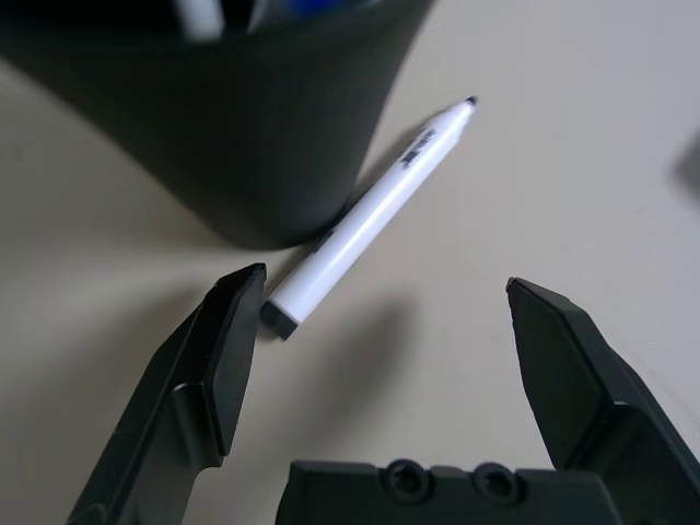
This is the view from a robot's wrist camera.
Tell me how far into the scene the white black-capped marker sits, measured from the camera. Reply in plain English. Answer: Approximately 15.7 cm.
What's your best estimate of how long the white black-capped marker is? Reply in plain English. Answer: Probably 12.2 cm.
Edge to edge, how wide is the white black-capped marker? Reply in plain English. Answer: About 1.4 cm, judging by the image.
